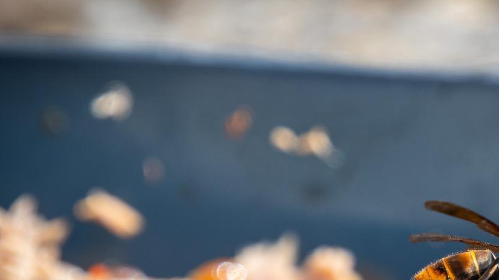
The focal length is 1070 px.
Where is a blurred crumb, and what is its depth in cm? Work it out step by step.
Pixel: (307, 144)
Edge pixels: (269, 132), (344, 155)
Span in the image = sqrt((344 - 269)^2 + (155 - 132)^2) = 78 px
Actual span ≈ 1.3 cm
Distance from the camera = focal length * actual span / span in the image = 1070 * 1.3 / 78 = 17.8 cm
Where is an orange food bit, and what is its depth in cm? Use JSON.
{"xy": [219, 278], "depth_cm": 16.9}
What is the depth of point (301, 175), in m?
0.18
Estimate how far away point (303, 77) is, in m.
0.18
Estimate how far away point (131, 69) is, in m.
0.18
